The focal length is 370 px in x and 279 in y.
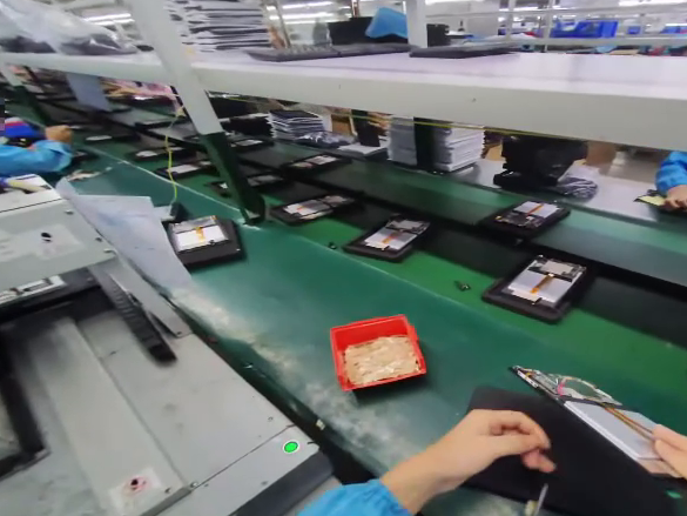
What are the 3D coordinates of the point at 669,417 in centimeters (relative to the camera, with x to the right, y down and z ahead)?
(43.0, 28.2, 37.7)

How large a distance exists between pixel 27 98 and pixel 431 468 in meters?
2.999

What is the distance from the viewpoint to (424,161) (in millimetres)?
1449

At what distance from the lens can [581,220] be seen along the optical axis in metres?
0.919

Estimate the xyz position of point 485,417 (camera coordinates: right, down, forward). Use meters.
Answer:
(0.139, 0.211, 0.331)

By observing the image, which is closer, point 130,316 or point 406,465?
point 406,465

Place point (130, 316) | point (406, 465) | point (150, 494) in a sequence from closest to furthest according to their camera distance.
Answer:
point (406, 465), point (150, 494), point (130, 316)

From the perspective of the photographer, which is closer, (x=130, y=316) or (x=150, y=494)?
(x=150, y=494)

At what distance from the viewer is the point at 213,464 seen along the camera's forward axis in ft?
1.807

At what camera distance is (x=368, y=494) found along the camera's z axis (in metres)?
0.301

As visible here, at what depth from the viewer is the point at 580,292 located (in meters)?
0.644

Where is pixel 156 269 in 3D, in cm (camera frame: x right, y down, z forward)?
(-30.4, 3.4, 75.2)

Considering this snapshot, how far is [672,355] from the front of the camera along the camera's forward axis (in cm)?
46.5

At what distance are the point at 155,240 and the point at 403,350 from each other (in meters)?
0.453

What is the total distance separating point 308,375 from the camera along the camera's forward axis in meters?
0.603

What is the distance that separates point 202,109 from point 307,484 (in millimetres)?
990

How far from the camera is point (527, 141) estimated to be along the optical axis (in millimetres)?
1074

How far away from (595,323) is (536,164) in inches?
30.44

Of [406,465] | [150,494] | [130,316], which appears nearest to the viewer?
[406,465]

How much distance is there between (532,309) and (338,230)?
59.7cm

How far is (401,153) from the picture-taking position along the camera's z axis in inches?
60.75

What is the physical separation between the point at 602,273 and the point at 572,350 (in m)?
0.305
